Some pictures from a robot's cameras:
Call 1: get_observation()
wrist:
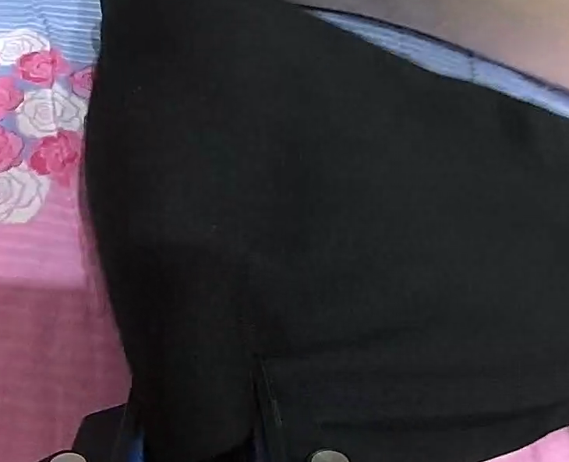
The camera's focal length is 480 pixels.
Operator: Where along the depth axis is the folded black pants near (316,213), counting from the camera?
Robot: 17.7cm
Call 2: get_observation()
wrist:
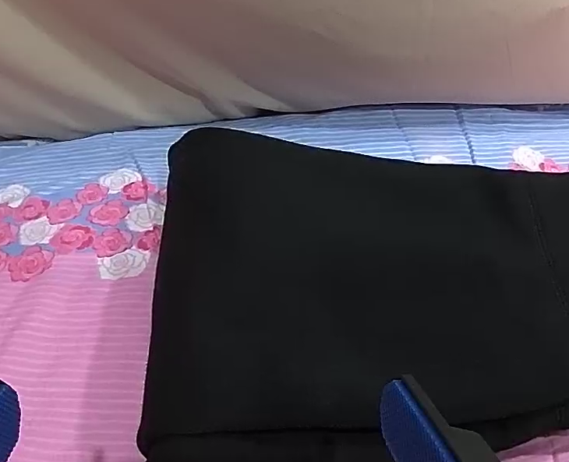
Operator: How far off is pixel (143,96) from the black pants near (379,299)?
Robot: 30.1cm
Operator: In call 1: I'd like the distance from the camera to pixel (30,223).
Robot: 16.5cm
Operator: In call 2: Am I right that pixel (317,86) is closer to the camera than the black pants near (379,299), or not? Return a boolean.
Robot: false
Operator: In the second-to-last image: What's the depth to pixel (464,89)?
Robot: 26.5cm
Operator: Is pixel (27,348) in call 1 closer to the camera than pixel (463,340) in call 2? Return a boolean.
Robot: true
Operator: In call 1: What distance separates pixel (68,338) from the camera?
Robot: 14.4cm
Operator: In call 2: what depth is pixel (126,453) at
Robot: 19.5cm
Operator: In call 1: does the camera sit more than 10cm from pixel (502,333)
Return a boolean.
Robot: true
